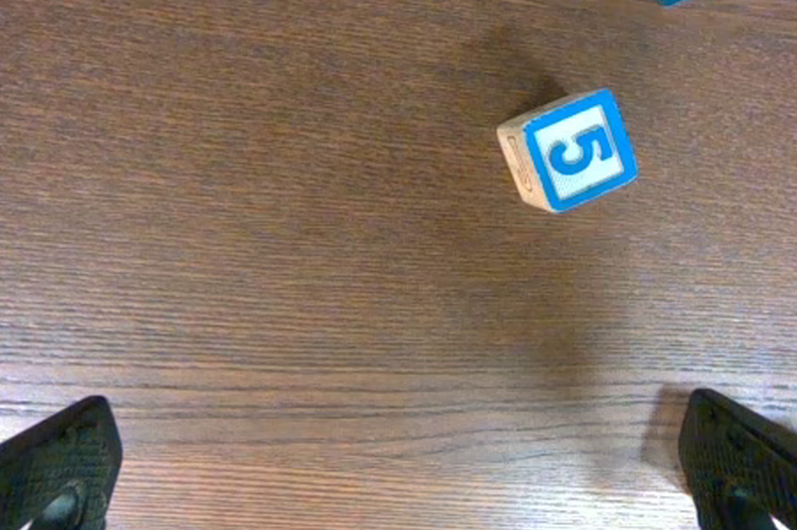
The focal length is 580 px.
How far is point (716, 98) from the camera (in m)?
0.209
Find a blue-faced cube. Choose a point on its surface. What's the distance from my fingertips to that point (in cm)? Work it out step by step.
Where the fingertips would meet: pixel (398, 425), depth: about 9.5 cm
Blue-faced cube: pixel (566, 143), depth: about 17.5 cm
Forward = object depth - fingertip depth = 17.5 - 9.5 = 8.0 cm
Right of the fingertips: about 5.0 cm
Down from the fingertips: about -5.8 cm
Straight-line distance = sqrt(forward^2 + right^2 + down^2) = sqrt(8.0^2 + 5.0^2 + (-5.8)^2) = 11.1 cm
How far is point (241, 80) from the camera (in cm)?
19.3
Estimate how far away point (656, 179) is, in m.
0.211
